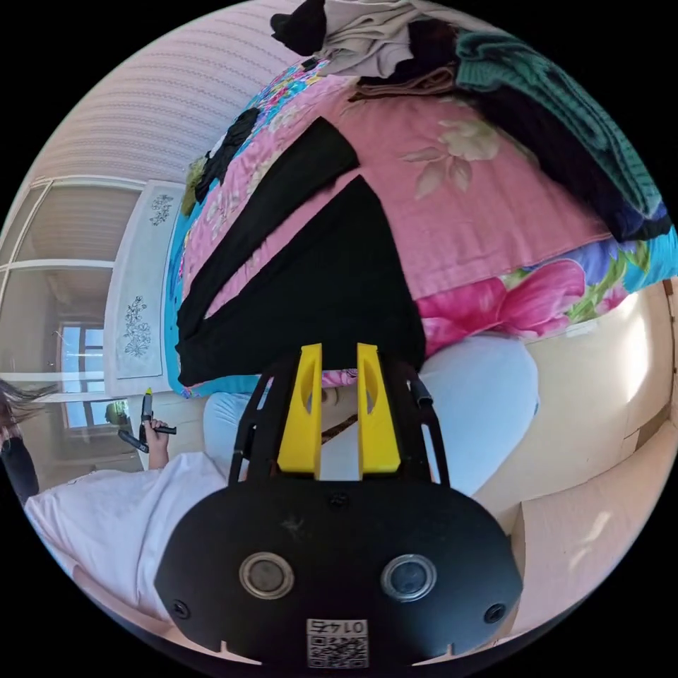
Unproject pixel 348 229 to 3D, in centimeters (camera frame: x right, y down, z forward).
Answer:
(0.8, -15.3, 23.2)

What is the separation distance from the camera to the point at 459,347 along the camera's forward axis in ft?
0.631

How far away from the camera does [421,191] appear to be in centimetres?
17.4

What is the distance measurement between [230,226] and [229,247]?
12.2 cm

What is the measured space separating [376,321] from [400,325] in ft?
0.096

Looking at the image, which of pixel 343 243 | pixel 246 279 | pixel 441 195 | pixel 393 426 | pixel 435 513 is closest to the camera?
pixel 435 513

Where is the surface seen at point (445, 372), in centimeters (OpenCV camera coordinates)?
(10.8, 2.6, 19.1)

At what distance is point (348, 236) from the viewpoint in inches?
9.19

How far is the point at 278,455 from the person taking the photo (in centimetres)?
6.3

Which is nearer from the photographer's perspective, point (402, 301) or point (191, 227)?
point (402, 301)

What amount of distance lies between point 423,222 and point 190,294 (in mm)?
750

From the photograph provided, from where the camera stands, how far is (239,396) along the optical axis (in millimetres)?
594

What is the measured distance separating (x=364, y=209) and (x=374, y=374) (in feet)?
0.732

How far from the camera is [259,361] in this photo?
0.388 m

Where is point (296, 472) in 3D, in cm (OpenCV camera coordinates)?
(-1.5, 4.2, 5.8)

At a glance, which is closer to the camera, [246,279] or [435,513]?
[435,513]

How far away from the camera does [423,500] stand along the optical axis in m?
0.043

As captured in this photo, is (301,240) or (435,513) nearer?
(435,513)

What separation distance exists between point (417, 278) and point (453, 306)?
0.156 ft

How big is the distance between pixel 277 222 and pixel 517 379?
1.396ft

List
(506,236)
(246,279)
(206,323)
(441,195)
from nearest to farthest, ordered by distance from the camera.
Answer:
(506,236)
(441,195)
(246,279)
(206,323)

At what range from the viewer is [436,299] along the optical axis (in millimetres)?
189

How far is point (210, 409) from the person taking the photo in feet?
1.897
